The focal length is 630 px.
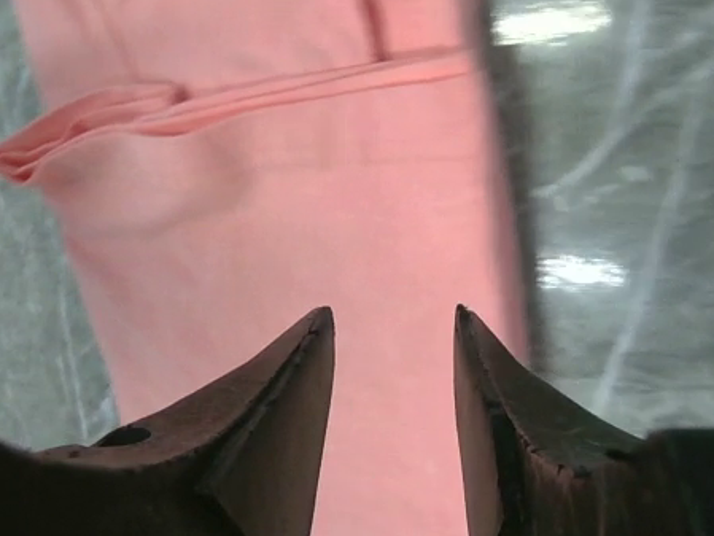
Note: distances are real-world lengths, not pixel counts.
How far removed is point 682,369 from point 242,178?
6.79 inches

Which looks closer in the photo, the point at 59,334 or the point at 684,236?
the point at 684,236

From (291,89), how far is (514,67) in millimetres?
81

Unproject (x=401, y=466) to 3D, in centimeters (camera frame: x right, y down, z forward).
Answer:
(1.9, 8.4, 26.7)

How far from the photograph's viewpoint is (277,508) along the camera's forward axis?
9.6cm

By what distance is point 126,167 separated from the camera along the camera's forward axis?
10.32 inches

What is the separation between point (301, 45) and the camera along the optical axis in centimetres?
22.3

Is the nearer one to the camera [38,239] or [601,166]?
[601,166]

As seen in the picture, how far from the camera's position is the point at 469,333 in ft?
0.405

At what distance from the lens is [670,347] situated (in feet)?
0.630

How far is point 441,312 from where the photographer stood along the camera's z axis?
229 millimetres

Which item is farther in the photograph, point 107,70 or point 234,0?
point 107,70

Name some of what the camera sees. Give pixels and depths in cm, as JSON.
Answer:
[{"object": "pink shirt", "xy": [290, 218], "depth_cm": 24.7}]

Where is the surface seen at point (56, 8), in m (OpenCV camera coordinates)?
(-0.131, -0.113, 0.279)

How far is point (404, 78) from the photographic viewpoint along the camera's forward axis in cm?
20.3

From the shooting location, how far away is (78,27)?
0.275m

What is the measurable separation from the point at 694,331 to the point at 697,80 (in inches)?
3.01

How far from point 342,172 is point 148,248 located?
10.7 centimetres
